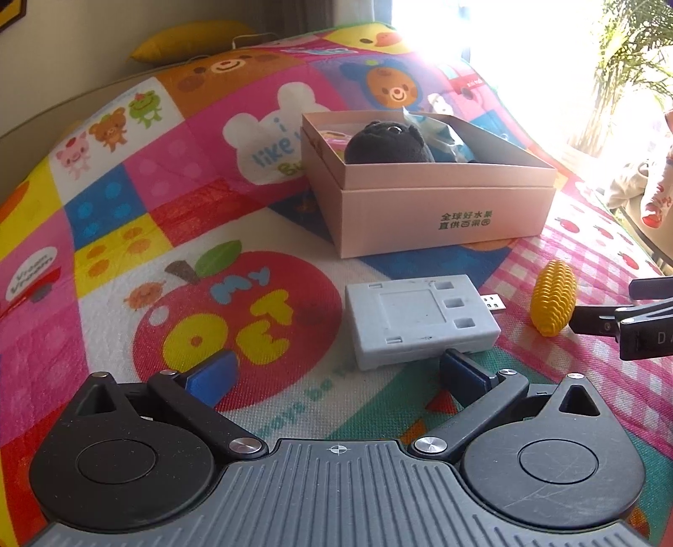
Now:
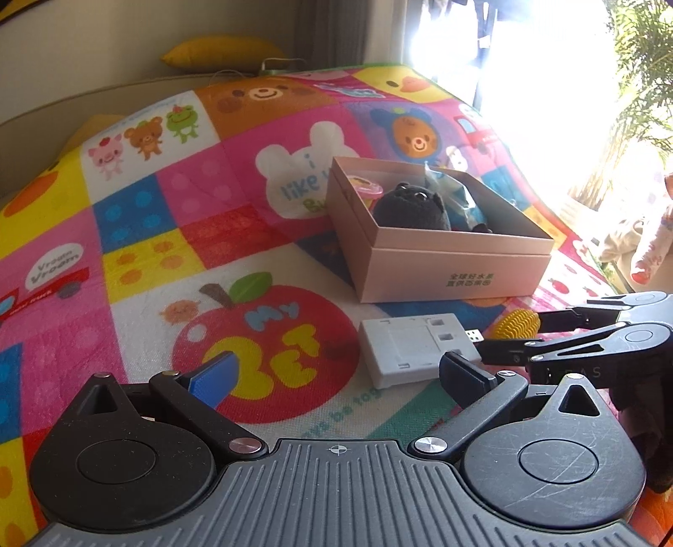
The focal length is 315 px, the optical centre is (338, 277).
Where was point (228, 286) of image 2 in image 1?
[194, 261]
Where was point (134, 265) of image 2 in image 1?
[102, 256]
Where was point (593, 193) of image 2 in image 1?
[593, 140]
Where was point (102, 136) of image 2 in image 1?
[69, 137]
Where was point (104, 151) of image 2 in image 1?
[71, 151]
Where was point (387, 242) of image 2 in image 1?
[358, 183]
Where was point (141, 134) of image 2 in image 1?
[105, 127]
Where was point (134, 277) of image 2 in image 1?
[101, 267]
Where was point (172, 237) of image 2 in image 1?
[142, 222]
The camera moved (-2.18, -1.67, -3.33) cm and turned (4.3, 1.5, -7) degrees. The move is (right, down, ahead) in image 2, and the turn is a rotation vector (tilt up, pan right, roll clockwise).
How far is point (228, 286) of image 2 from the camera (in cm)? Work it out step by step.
Same point in image 1: (194, 261)
Lens distortion: too large to triangulate
Depth ≈ 25.5 cm
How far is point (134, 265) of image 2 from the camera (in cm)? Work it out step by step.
Same point in image 1: (102, 256)
Lens distortion: too large to triangulate
Depth ≈ 26.1 cm
